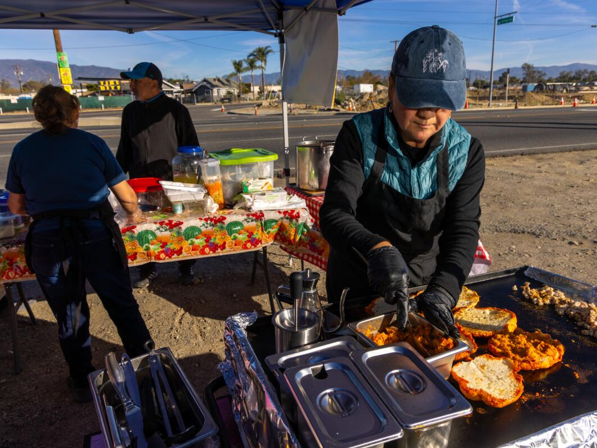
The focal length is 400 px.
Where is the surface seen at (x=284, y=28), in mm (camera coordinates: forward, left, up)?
(4576, 160, 2245)

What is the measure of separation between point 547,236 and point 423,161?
15.1 feet

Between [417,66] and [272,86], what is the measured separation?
82777 mm

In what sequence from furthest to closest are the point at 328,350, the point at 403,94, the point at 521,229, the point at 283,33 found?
the point at 521,229 → the point at 283,33 → the point at 403,94 → the point at 328,350

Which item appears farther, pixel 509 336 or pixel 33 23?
pixel 33 23

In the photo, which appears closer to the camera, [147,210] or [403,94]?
[403,94]

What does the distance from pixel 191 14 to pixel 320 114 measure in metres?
21.4

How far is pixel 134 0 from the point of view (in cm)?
392

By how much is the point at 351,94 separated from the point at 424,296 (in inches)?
1720

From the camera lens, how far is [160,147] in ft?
12.7

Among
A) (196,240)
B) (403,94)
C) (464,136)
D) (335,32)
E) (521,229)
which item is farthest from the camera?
(521,229)

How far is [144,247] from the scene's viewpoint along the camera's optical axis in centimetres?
293

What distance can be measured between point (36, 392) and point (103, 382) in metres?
2.06

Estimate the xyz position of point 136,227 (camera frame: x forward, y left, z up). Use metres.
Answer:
(2.87, 1.16, -0.02)

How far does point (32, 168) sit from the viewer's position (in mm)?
2242

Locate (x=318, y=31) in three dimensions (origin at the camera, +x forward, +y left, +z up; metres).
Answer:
(4.04, -0.20, 1.96)

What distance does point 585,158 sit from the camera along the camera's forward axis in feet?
31.9

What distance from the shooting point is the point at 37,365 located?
3094 millimetres

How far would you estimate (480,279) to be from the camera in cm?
204

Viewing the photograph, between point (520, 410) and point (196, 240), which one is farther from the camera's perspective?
point (196, 240)

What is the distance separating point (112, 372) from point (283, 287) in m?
0.58

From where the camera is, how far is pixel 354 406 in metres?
0.94

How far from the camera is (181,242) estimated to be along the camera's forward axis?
2.99 m
